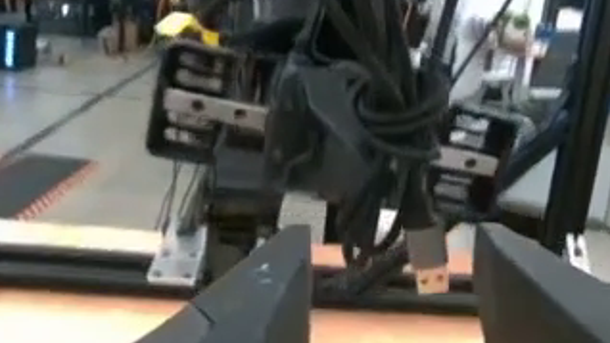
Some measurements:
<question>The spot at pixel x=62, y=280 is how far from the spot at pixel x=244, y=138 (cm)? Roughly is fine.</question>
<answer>about 43 centimeters</answer>
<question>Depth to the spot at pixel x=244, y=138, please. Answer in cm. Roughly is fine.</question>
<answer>about 31 centimeters</answer>
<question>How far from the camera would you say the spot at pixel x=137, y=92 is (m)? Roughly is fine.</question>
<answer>about 5.67 meters</answer>
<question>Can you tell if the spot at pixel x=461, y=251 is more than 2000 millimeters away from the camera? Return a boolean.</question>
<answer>false</answer>
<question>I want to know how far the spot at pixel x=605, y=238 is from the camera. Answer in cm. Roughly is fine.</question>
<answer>about 353 centimeters</answer>
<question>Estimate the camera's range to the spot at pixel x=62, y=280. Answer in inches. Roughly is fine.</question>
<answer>about 26 inches</answer>
